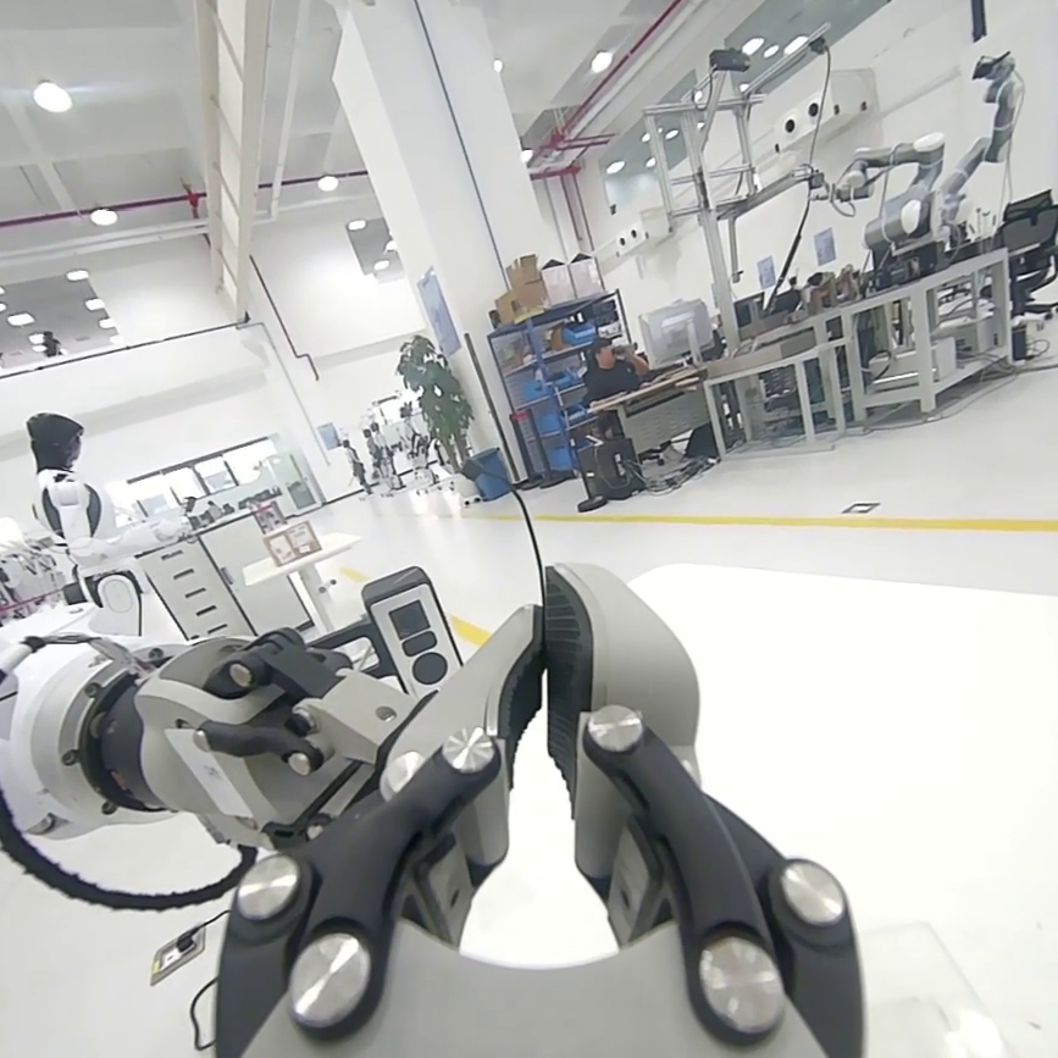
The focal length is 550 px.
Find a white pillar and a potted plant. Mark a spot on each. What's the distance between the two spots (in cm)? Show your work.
White pillar: at (424, 99), depth: about 400.2 cm
Potted plant: at (424, 367), depth: about 523.8 cm
Gap in the image plane: about 147.2 cm
Depth gap = 523.8 - 400.2 = 123.6 cm
Distance = sqrt(gap in the image plane^2 + depth gap^2) = sqrt(147.2^2 + 123.6^2) = 192.2 cm
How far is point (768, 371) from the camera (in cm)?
401.7
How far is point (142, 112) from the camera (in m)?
4.96
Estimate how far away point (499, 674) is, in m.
0.10
